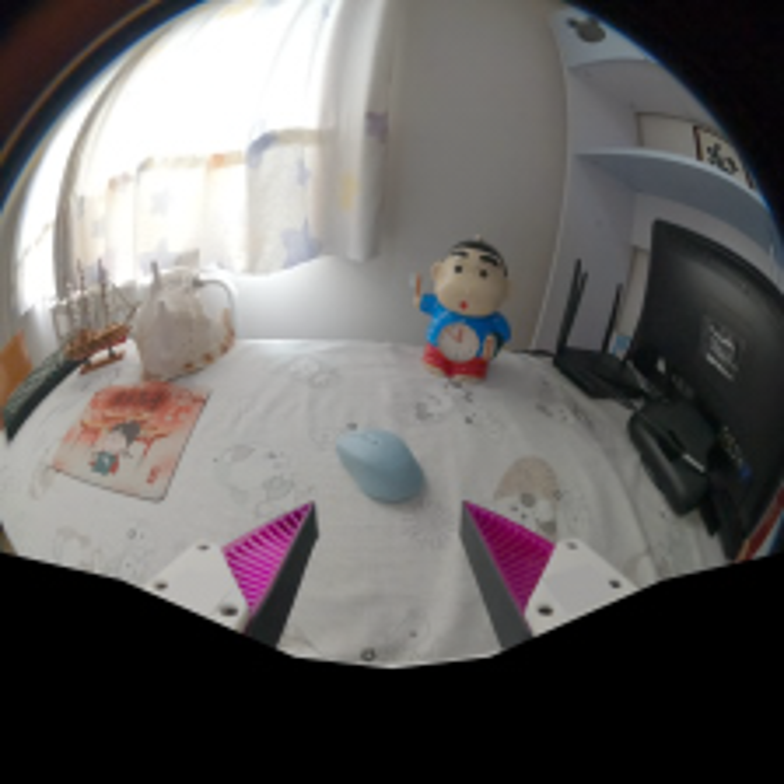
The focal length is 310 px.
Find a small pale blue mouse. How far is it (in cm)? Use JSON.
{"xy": [383, 463], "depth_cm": 28.3}
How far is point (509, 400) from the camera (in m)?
0.451
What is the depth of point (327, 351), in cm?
52.4
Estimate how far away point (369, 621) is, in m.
0.183
